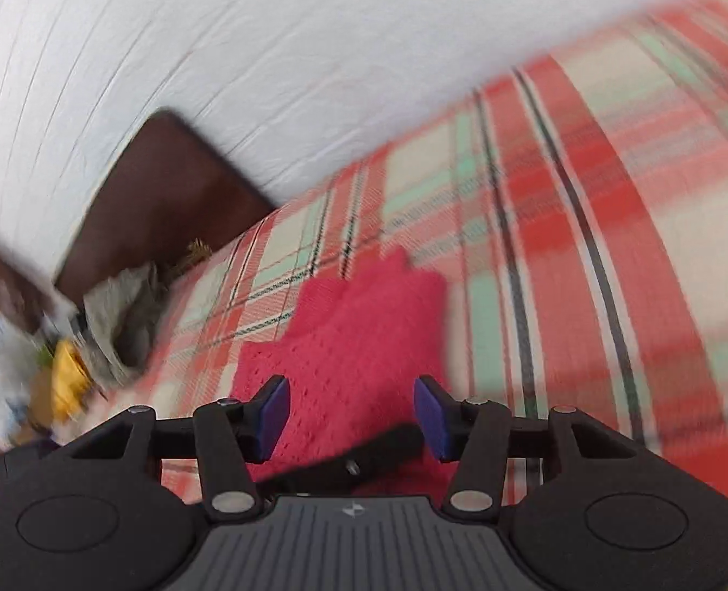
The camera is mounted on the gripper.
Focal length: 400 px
Relative to the spot at pixel x=563, y=29, the spot at pixel x=78, y=76 is further back by 11.3 centimetres.
The camera sees the spot at pixel x=162, y=42 at a depth of 41.4 centimetres.
The camera sees the spot at pixel x=226, y=215 at a depth of 63.1 centimetres.
The spot at pixel x=584, y=96 appears at a camera distance of 25.7 centimetres.
The photo places the spot at pixel x=632, y=444 at a depth of 6.8 centimetres.
The estimated depth of the spot at pixel x=565, y=395 from the camera is 17.0 centimetres.
